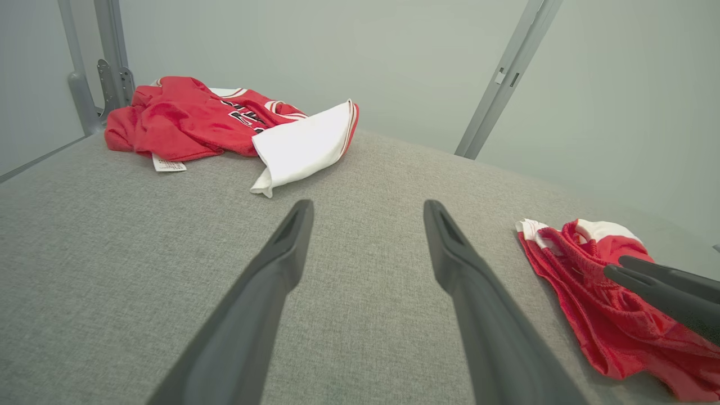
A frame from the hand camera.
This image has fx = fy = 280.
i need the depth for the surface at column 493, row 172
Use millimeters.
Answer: 436 millimetres
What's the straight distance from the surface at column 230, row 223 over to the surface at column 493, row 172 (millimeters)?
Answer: 387 millimetres
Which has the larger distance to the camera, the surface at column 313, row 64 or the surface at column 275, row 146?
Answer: The surface at column 313, row 64
